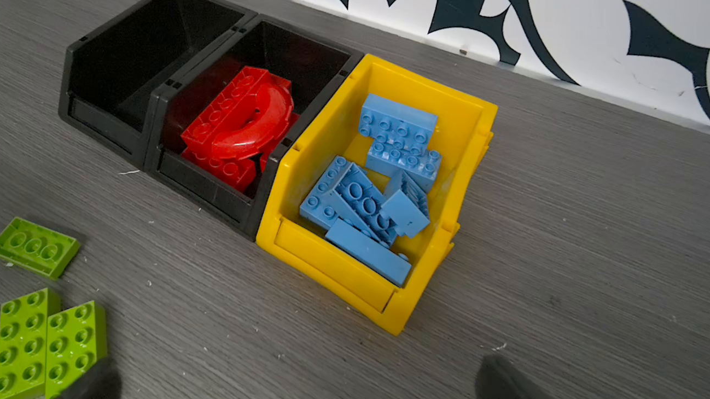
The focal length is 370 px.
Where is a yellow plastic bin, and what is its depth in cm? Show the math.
Location: (290, 238)
Opposite edges: (319, 282), (438, 83)
Apparent size = sqrt((438 - 319)^2 + (282 - 83)^2) = 232 px
True size ≈ 18.3 cm
Depth = focal length * true size / apparent size = 370 * 18.3 / 232 = 29.2 cm
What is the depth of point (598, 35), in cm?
42.2
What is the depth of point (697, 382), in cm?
25.5
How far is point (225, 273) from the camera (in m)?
0.299
